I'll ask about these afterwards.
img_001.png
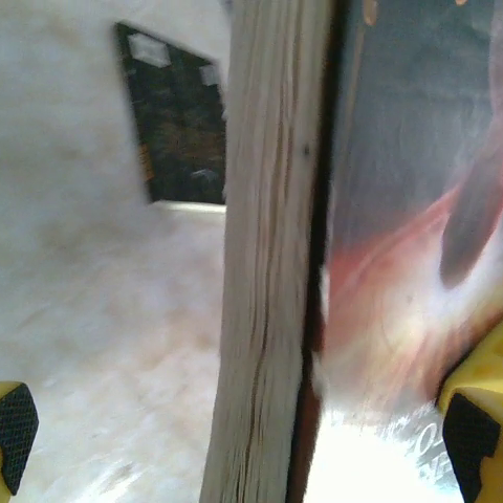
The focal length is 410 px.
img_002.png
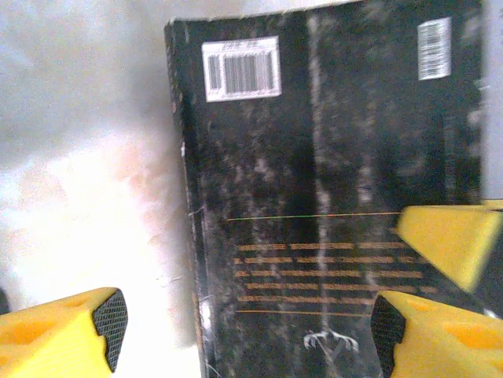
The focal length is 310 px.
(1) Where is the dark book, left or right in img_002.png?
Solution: right
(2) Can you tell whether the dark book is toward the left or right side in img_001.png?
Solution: left
